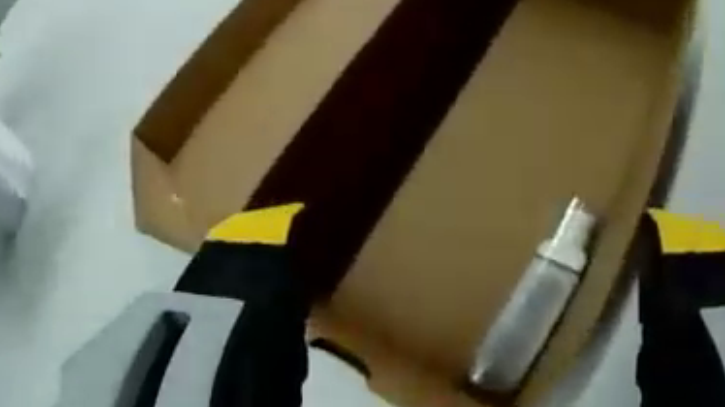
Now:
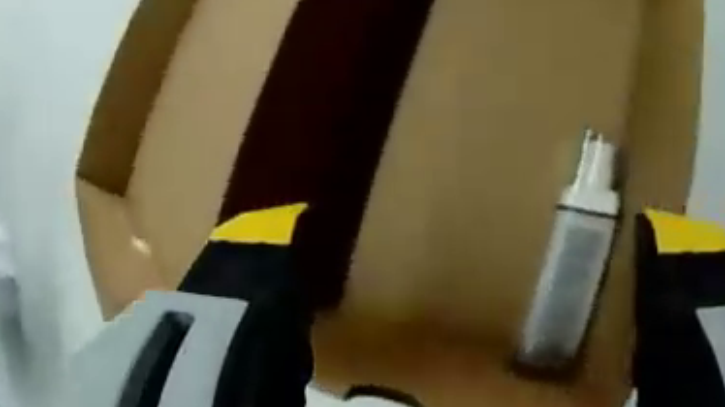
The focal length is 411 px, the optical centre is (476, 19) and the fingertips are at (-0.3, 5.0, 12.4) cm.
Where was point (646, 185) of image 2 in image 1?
[610, 246]
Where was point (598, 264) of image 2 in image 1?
[554, 311]
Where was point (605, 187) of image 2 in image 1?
[578, 247]
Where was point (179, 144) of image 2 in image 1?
[234, 136]
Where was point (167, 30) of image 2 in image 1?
[244, 47]
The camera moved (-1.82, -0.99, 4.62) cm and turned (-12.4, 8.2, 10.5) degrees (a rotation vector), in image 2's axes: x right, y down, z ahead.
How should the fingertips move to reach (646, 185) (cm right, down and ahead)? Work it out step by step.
Match in image 1: (610, 246)
Lens distortion: too large to triangulate
Depth ~ 15.5 cm
Right of the camera ~ 7.3 cm
Down from the camera ~ 7.1 cm
From the fingertips = (right, down, depth) - fingertips = (7.3, 7.1, 15.5) - (-0.3, 5.0, 12.4) = (7.6, 2.1, 3.1) cm
Between the fingers? no
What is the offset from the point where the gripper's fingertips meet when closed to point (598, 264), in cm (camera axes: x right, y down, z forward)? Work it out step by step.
Match in image 1: (554, 311)
Lens distortion: too large to triangulate
Depth ~ 15.2 cm
Right of the camera ~ 5.4 cm
Down from the camera ~ 10.8 cm
From the fingertips = (right, down, depth) - fingertips = (5.4, 10.8, 15.2) - (-0.3, 5.0, 12.4) = (5.7, 5.8, 2.8) cm
Between the fingers? no
